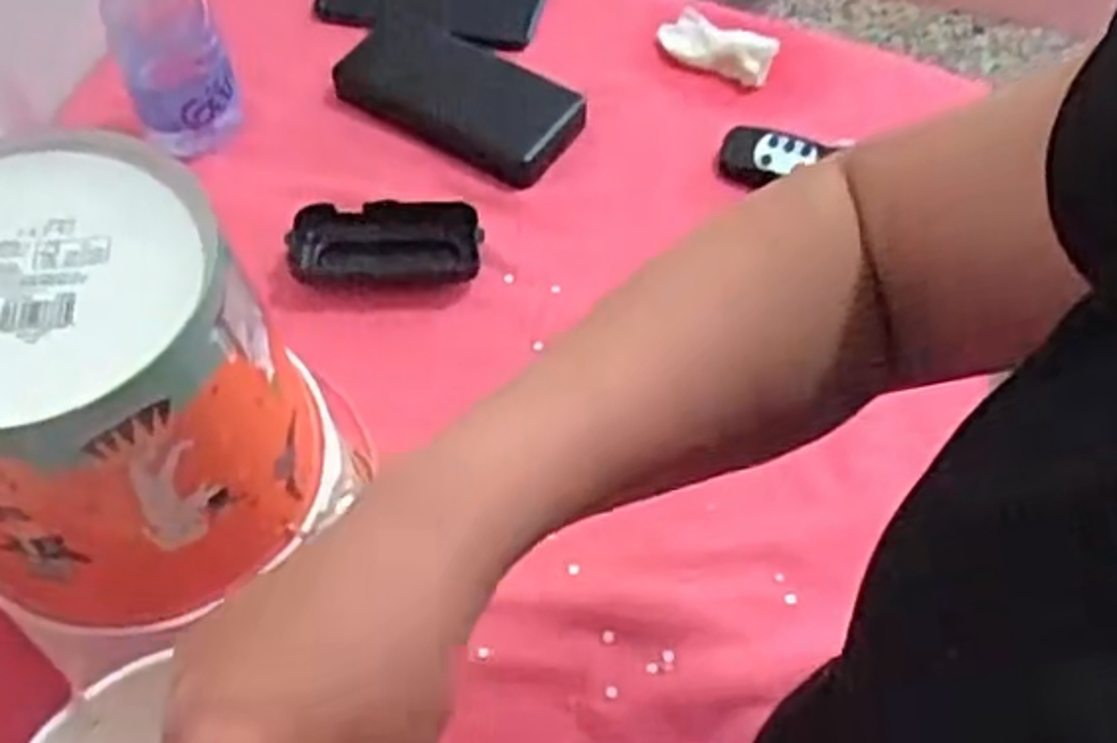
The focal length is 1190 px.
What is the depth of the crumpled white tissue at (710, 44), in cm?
79.1
